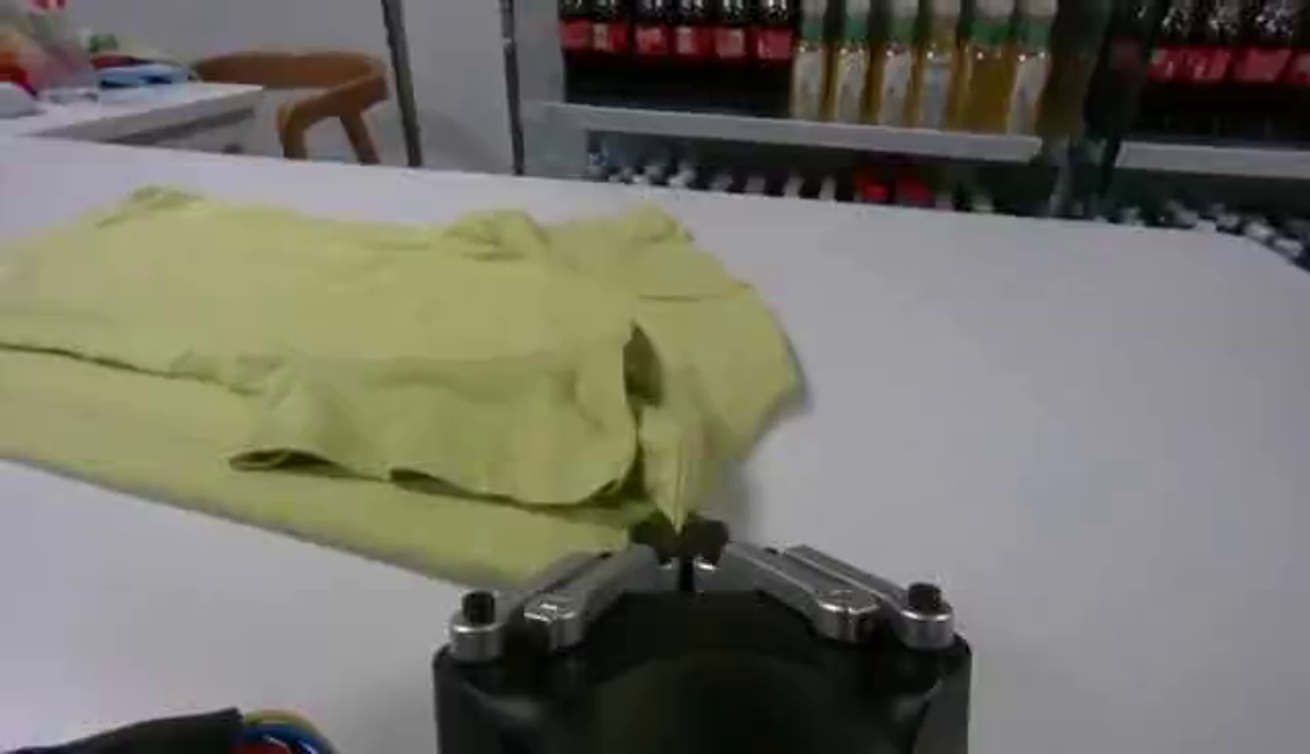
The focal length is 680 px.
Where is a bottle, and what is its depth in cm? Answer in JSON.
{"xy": [985, 74], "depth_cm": 113.9}
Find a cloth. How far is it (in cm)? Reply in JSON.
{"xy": [439, 398], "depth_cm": 29.2}
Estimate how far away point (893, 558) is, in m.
0.232
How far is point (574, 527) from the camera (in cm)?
24.2
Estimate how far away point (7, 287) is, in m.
0.398
